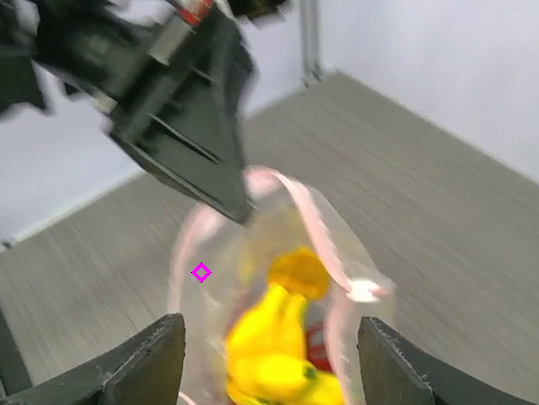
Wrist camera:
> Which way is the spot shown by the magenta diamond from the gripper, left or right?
left
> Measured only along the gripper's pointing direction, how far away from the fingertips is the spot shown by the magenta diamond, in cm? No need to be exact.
9
